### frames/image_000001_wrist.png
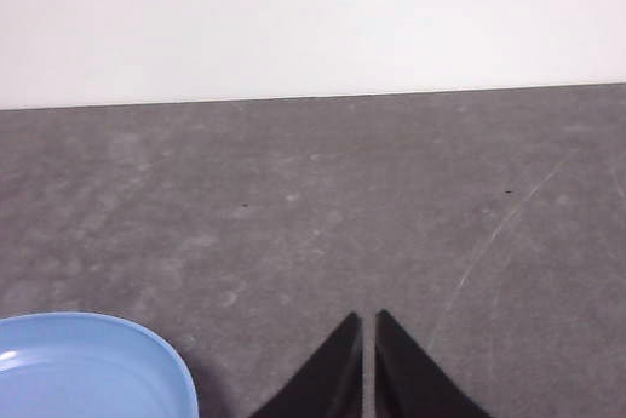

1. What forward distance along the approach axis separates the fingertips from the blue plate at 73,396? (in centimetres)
approx. 12.6 centimetres
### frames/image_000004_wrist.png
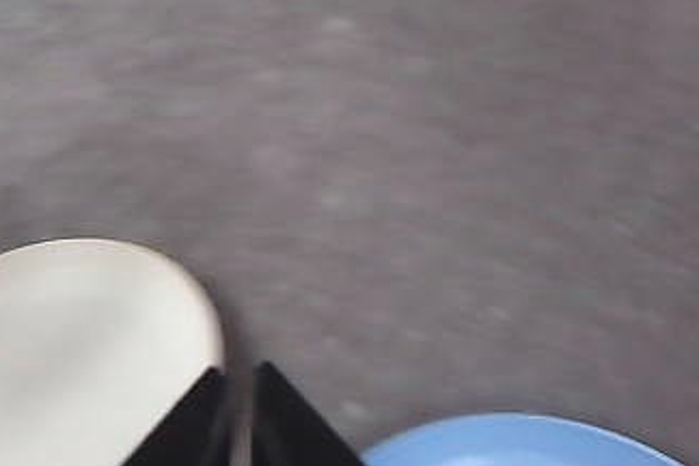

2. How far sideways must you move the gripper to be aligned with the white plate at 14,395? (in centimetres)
left by 11.6 centimetres
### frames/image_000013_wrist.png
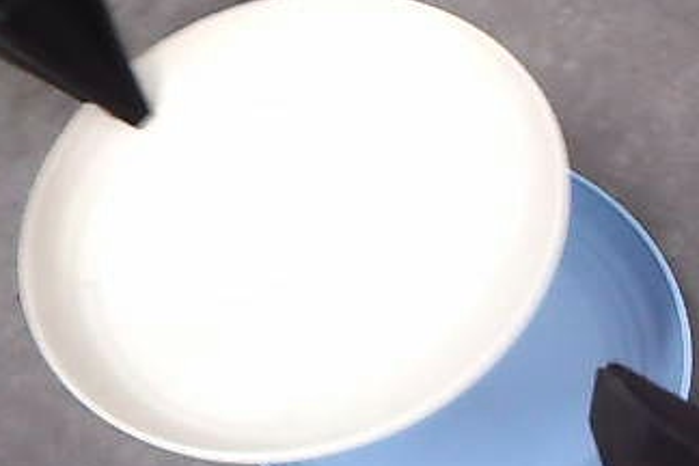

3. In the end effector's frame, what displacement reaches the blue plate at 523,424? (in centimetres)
right by 12.1 centimetres, down by 17.9 centimetres, forward by 24.0 centimetres
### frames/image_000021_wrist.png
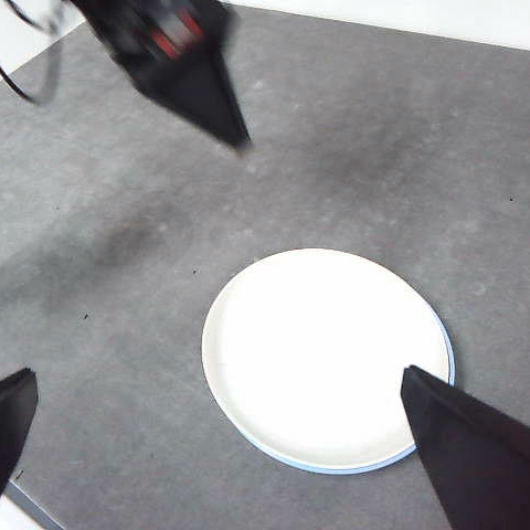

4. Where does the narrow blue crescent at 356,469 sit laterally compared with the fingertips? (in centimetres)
right by 10.1 centimetres
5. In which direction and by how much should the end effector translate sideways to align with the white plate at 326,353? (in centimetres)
right by 9.6 centimetres
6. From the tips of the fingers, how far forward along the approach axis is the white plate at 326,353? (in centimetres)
approx. 28.2 centimetres
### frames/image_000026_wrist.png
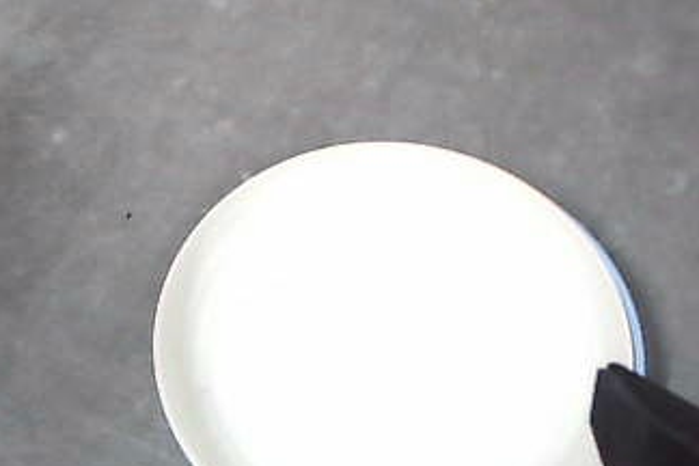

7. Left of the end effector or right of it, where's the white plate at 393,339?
right
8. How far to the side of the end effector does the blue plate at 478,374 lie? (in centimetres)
right by 10.7 centimetres
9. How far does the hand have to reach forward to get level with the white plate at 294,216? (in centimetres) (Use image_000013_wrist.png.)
approx. 22.7 centimetres
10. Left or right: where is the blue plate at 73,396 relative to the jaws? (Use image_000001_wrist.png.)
left
